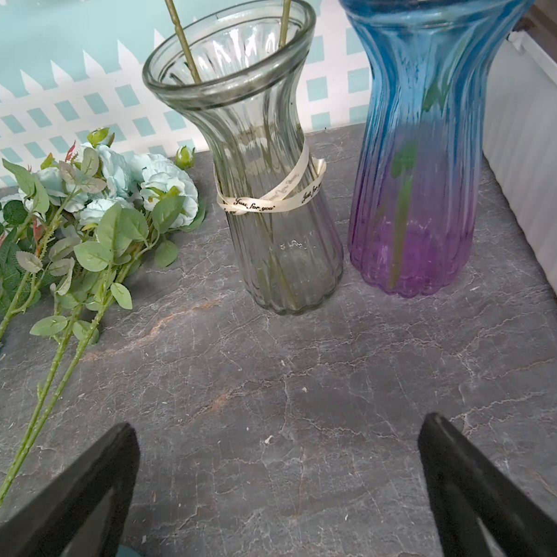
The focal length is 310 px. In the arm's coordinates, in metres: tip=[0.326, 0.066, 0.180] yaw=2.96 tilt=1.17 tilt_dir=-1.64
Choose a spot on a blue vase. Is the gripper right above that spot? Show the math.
Blue vase: at (433, 43)
Spot straight below the gripper: (330, 505)
Offset right in the image ~ 0.083 m
Offset up in the image ~ 0.147 m
Image right, in the arm's axes = (cos(yaw), sin(yaw)) = (cos(2.96), sin(2.96)) = (-0.984, 0.181)
Image up, in the arm's axes = (-sin(yaw), cos(yaw)) = (-0.181, -0.984)
Move = offset right * image right + offset up * image up = 0.083 * (-0.984, 0.181) + 0.147 * (-0.181, -0.984) = (-0.108, -0.130) m
Goal = tip + move = (0.326, 0.066) + (-0.108, -0.130) = (0.218, -0.064) m
Distance to move = sqrt((-0.108)**2 + (-0.130)**2) = 0.169 m
Lined up (within 0.02 m)? 0.169 >= 0.02, so no
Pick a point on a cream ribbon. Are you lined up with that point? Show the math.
Cream ribbon: at (268, 204)
Spot straight below the gripper: (330, 505)
Offset right in the image ~ -0.013 m
Offset up in the image ~ 0.147 m
Image right, in the arm's axes = (cos(yaw), sin(yaw)) = (cos(2.96), sin(2.96)) = (-0.984, 0.181)
Image up, in the arm's axes = (-sin(yaw), cos(yaw)) = (-0.181, -0.984)
Move = offset right * image right + offset up * image up = -0.013 * (-0.984, 0.181) + 0.147 * (-0.181, -0.984) = (-0.014, -0.147) m
Goal = tip + move = (0.326, 0.066) + (-0.014, -0.147) = (0.312, -0.081) m
Distance to move = sqrt((-0.014)**2 + (-0.147)**2) = 0.148 m
Lined up (within 0.02 m)? 0.148 >= 0.02, so no
